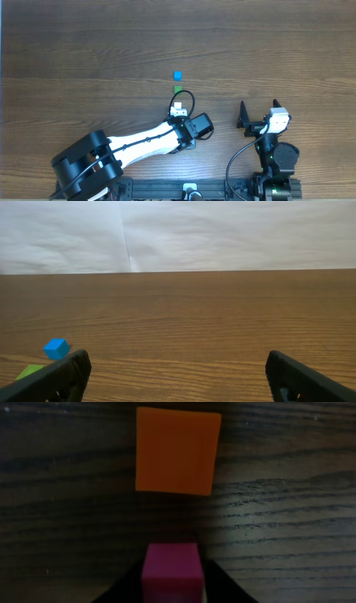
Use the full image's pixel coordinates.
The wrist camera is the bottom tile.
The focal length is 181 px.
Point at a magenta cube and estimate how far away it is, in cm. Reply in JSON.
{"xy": [170, 566], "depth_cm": 8.1}
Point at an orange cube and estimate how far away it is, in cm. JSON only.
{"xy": [178, 452], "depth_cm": 6.4}
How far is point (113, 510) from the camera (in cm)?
9.2
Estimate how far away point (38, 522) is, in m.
0.09
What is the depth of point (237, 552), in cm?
9.9
